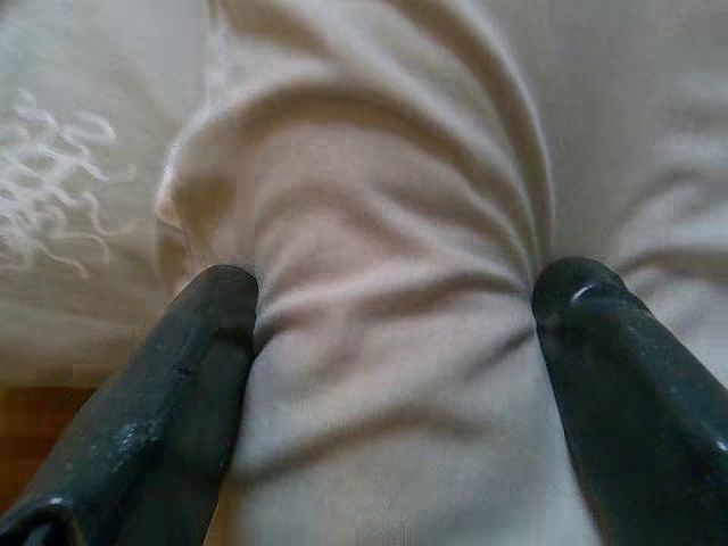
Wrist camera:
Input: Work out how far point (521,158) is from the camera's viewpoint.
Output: Looks like 0.08 m.
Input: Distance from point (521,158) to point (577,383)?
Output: I get 0.04 m.
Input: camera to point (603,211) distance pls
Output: Roughly 0.09 m.
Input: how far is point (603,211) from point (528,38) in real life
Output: I get 0.04 m.
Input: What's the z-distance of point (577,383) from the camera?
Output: Close to 0.08 m.
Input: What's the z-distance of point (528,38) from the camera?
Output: About 0.08 m from the camera.
